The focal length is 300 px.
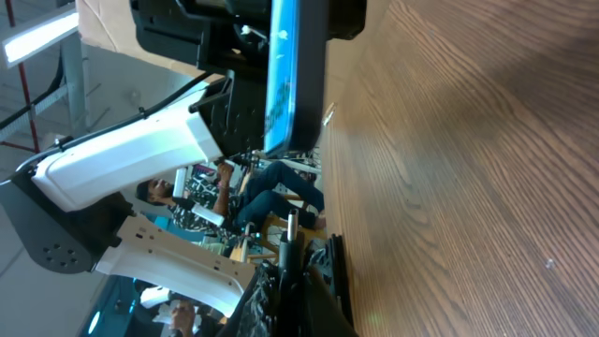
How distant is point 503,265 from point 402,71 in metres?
0.369

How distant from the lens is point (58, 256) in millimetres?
321

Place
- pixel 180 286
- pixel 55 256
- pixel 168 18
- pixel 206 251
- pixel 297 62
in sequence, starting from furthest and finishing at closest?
pixel 206 251 > pixel 180 286 > pixel 55 256 > pixel 168 18 > pixel 297 62

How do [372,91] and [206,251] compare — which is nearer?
[206,251]

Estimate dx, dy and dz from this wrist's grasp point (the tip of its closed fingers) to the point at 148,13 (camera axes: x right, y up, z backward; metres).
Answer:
(-0.107, 0.145, -0.122)

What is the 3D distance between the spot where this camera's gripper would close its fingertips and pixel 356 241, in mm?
437

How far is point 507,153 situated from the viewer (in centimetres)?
28.6

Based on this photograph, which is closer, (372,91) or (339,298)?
(339,298)

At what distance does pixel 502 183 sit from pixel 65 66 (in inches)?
215.22

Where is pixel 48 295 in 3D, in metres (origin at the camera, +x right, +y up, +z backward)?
(-3.462, -1.787, -4.191)

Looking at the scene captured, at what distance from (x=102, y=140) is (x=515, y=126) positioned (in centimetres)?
39.1

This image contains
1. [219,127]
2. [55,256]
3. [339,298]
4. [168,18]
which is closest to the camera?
[168,18]

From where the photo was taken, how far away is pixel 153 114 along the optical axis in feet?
0.923

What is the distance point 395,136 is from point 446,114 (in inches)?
4.39

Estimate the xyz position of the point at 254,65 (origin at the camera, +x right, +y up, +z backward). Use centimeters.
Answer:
(-3.6, 8.4, -25.3)

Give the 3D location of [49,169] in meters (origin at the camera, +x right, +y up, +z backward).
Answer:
(-0.236, -0.003, -0.287)

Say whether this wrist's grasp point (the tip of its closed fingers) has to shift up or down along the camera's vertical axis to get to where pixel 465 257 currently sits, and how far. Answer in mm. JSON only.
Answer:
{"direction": "down", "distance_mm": 54}

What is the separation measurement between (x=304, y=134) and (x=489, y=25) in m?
0.404

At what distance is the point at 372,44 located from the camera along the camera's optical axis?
69.3 cm

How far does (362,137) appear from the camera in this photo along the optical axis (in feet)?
1.994

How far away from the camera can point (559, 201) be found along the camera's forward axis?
23.3 centimetres

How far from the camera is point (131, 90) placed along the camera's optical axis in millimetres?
4693

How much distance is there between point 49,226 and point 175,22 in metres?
0.243

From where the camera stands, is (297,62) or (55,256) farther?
(55,256)

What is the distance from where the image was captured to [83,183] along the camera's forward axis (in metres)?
0.294

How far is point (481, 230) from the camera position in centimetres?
28.8

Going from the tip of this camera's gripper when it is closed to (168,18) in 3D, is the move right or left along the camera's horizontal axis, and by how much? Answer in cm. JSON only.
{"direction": "left", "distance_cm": 9.3}
